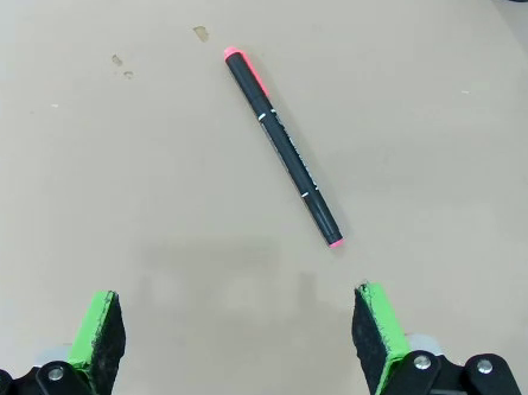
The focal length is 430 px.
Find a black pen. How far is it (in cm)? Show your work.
Location: (284, 145)
Opposite edges: (230, 48), (339, 244)
Span in the image = √((339 − 230)² + (244 − 48)²) = 224 px
Real span ≈ 13.6 cm
Depth = focal length × real span ÷ span in the image = 430 × 13.6 ÷ 224 = 26.1 cm
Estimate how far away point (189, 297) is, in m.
0.25
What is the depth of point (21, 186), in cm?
27.4
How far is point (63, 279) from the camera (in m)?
0.26
